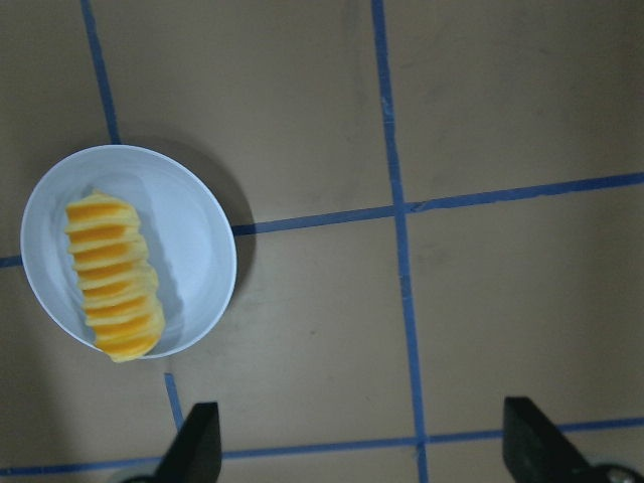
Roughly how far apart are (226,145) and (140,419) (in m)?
0.30

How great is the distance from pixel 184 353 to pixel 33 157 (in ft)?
0.77

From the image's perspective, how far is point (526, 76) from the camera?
0.39 m

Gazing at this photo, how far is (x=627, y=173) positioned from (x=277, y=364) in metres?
0.36

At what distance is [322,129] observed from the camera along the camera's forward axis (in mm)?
408

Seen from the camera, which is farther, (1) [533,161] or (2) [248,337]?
(2) [248,337]

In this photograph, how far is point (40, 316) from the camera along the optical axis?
472 mm

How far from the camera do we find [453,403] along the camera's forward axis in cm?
46.3

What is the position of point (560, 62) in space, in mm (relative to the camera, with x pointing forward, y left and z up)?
(382, -194, 146)

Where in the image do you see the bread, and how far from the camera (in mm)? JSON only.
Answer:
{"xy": [114, 277], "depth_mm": 405}

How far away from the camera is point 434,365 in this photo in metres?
0.45

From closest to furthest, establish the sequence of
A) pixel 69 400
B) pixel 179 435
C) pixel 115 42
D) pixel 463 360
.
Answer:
pixel 179 435 < pixel 115 42 < pixel 463 360 < pixel 69 400

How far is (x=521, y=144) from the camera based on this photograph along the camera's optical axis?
39.9 cm

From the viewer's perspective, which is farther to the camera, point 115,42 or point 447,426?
point 447,426

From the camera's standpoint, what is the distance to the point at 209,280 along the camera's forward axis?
1.456ft

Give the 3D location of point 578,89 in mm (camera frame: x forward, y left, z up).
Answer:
(386, -210, 126)

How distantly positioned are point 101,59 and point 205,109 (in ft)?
0.33

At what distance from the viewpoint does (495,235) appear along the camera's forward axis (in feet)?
1.38
